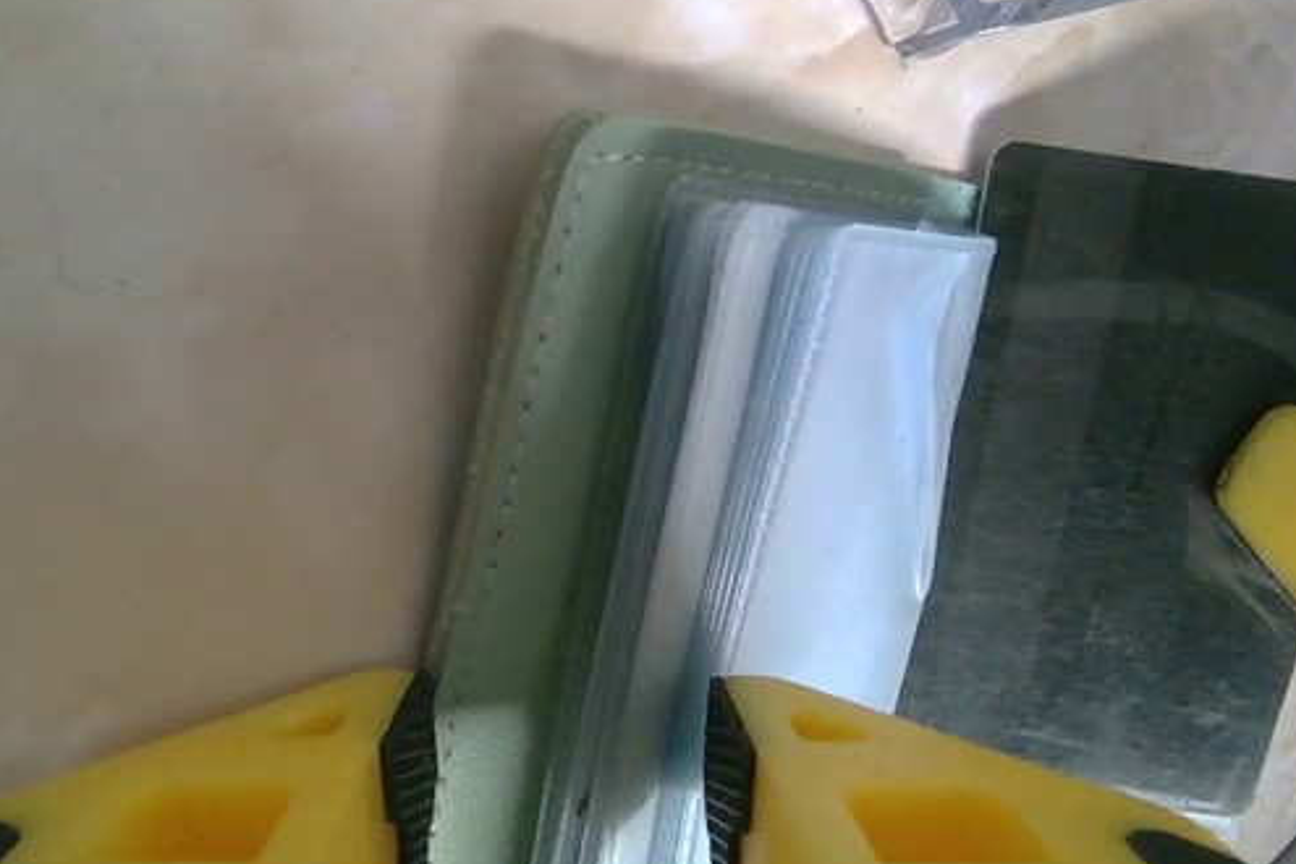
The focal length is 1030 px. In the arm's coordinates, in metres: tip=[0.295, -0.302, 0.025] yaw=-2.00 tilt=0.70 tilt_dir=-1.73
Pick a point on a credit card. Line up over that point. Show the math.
Credit card: pixel (1155, 496)
Going straight down, the gripper lands at: (563, 715)
Error right in the image: about 0.083 m
Error up in the image: about 0.005 m
Image right, in the arm's axes = (cos(yaw), sin(yaw)) = (cos(-2.00), sin(-2.00)) = (-0.416, -0.909)
Image up, in the arm's axes = (-sin(yaw), cos(yaw)) = (0.909, -0.416)
Move = error right * image right + error up * image up = 0.083 * (-0.416, -0.909) + 0.005 * (0.909, -0.416) = (-0.030, -0.078) m
New position = tip + move = (0.295, -0.302) + (-0.030, -0.078) = (0.265, -0.380) m
Length of the move = sqrt((-0.030)^2 + (-0.078)^2) = 0.084 m
Lined up already (within 0.02 m)? 0.084 >= 0.02, so no
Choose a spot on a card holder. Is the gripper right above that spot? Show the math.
Card holder: pixel (519, 496)
Going straight down, the gripper lands at: (563, 715)
Error right in the image: about -0.001 m
Error up in the image: about 0.021 m
Image right, in the arm's axes = (cos(yaw), sin(yaw)) = (cos(-2.00), sin(-2.00)) = (-0.416, -0.909)
Image up, in the arm's axes = (-sin(yaw), cos(yaw)) = (0.909, -0.416)
Move = error right * image right + error up * image up = -0.001 * (-0.416, -0.909) + 0.021 * (0.909, -0.416) = (0.020, -0.008) m
New position = tip + move = (0.295, -0.302) + (0.020, -0.008) = (0.315, -0.310) m
Length of the move = sqrt(0.020^2 + (-0.008)^2) = 0.022 m
Lined up (within 0.02 m)? 0.022 >= 0.02, so no
